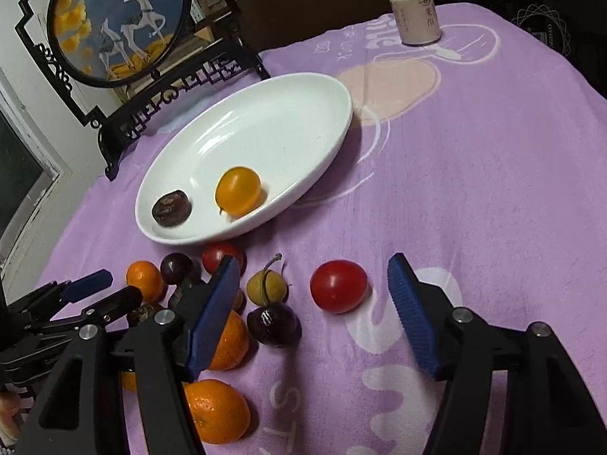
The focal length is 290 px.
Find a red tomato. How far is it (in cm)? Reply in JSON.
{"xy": [338, 285], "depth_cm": 14.4}
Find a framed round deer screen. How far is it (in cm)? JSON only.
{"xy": [121, 7], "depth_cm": 35.7}
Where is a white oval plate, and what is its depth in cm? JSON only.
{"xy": [343, 105], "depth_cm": 26.0}
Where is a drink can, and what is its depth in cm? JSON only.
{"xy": [414, 14], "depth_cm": 33.2}
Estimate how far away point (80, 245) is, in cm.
34.6
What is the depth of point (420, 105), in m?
0.257
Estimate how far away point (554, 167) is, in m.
0.150
